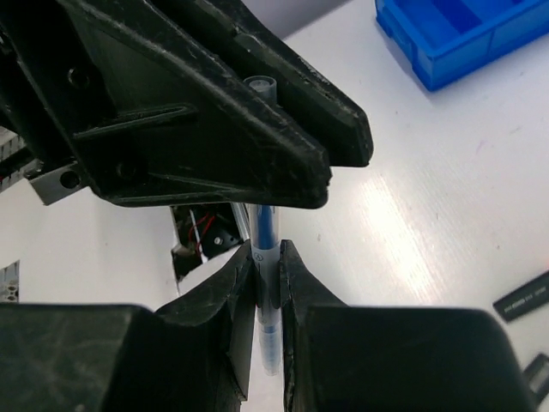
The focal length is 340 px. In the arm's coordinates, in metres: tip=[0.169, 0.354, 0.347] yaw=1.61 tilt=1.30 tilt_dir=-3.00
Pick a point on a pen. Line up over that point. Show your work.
Pen: at (267, 233)
Going straight down, the gripper lands at: (268, 246)
Gap right in the image ≈ 0.015 m
Gap up in the image ≈ -0.007 m (as if seen from straight overhead; perspective puts the point's pixel above the landing spot)
Image right, in the arm's axes = (cos(yaw), sin(yaw)) = (cos(1.61), sin(1.61)) = (-0.039, 0.999)
Image up, in the arm's axes = (-sin(yaw), cos(yaw)) = (-0.999, -0.039)
Move = gap right * image right + gap up * image up = 0.015 * (-0.039, 0.999) + (-0.007) * (-0.999, -0.039) = (0.006, 0.015) m
New position = tip + move = (0.169, 0.354) + (0.006, 0.015) = (0.175, 0.369) m
Distance to move = sqrt(0.006^2 + 0.015^2) = 0.016 m
Lined up already (within 0.02 m)? 0.016 < 0.02, so yes
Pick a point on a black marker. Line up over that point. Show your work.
Black marker: at (523, 296)
Going straight down, the gripper lands at: (268, 246)
Gap right in the image ≈ 0.172 m
Gap up in the image ≈ 0.011 m (as if seen from straight overhead; perspective puts the point's pixel below the landing spot)
Image right, in the arm's axes = (cos(yaw), sin(yaw)) = (cos(1.61), sin(1.61)) = (-0.039, 0.999)
Image up, in the arm's axes = (-sin(yaw), cos(yaw)) = (-0.999, -0.039)
Move = gap right * image right + gap up * image up = 0.172 * (-0.039, 0.999) + 0.011 * (-0.999, -0.039) = (-0.018, 0.171) m
New position = tip + move = (0.169, 0.354) + (-0.018, 0.171) = (0.151, 0.525) m
Distance to move = sqrt((-0.018)^2 + 0.171^2) = 0.172 m
Lined up already (within 0.02 m)? 0.172 >= 0.02, so no
